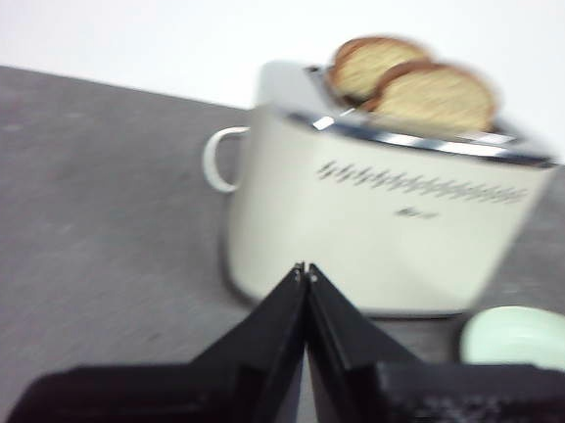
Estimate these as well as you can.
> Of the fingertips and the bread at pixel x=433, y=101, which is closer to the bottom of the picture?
The fingertips.
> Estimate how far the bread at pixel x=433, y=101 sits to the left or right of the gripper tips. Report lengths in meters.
Right by 0.096 meters.
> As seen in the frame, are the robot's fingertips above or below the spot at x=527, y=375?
Above.
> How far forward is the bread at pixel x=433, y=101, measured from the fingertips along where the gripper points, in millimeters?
221 millimeters.
